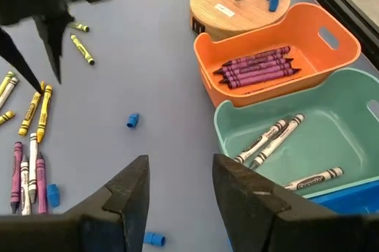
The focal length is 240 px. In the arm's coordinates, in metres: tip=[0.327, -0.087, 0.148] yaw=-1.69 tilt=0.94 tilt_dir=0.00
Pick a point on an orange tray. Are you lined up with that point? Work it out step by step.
Orange tray: pixel (312, 54)
Spot straight below the gripper: (190, 228)
Gap right in the image ≈ 0.164 m
Gap up in the image ≈ 0.194 m
Image right, in the arm's axes = (cos(yaw), sin(yaw)) = (cos(-1.69), sin(-1.69)) = (-0.119, -0.993)
Image up, in the arm's axes = (-sin(yaw), cos(yaw)) = (0.993, -0.119)
Move = gap right × image right + gap up × image up = 0.164 × (-0.119, -0.993) + 0.194 × (0.993, -0.119) = (0.173, -0.186) m
Goal = tip + move = (0.327, -0.087) + (0.173, -0.186) = (0.500, -0.273) m
Distance to move = √(0.173² + (-0.186)²) = 0.254 m
Lined up (within 0.02 m)? 0.254 ≥ 0.02, so no
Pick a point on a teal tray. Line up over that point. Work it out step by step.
Teal tray: pixel (283, 140)
Spot straight below the gripper: (190, 228)
Gap right in the image ≈ 0.106 m
Gap up in the image ≈ 0.085 m
Image right, in the arm's axes = (cos(yaw), sin(yaw)) = (cos(-1.69), sin(-1.69)) = (-0.119, -0.993)
Image up, in the arm's axes = (-sin(yaw), cos(yaw)) = (0.993, -0.119)
Move = gap right × image right + gap up × image up = 0.106 × (-0.119, -0.993) + 0.085 × (0.993, -0.119) = (0.072, -0.115) m
Goal = tip + move = (0.327, -0.087) + (0.072, -0.115) = (0.399, -0.202) m
Distance to move = √(0.072² + (-0.115)²) = 0.136 m
Lined up to begin with (within 0.02 m)? 0.136 ≥ 0.02, so no
